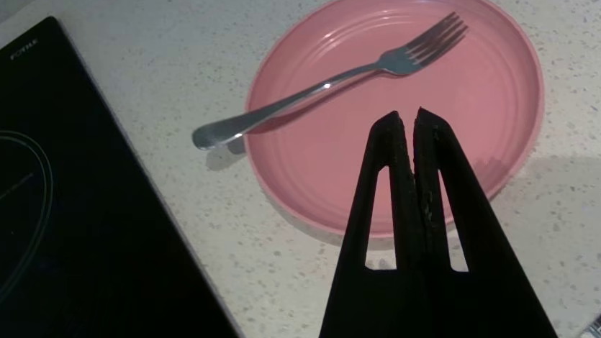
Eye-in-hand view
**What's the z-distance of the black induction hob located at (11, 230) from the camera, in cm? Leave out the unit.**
36.9

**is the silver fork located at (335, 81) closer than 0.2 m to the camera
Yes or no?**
no

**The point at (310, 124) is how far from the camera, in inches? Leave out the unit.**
12.3

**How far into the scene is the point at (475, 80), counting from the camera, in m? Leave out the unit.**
0.289

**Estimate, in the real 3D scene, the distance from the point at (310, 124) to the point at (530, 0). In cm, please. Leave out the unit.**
17.5

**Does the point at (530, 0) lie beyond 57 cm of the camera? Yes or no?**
no

